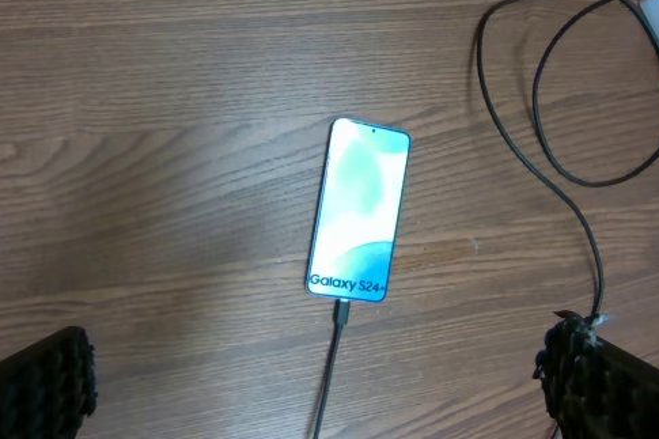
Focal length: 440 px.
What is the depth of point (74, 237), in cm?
35.5
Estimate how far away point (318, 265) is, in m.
0.39
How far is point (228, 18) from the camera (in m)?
0.38
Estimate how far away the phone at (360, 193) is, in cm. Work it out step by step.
Physical size ≈ 15.7 cm
Edge pixels: (344, 298), (372, 125)
Apparent size = √((372 - 344)² + (298 - 125)²) = 175 px
Depth = focal length × physical size / apparent size = 440 × 15.7 / 175 = 39.5 cm
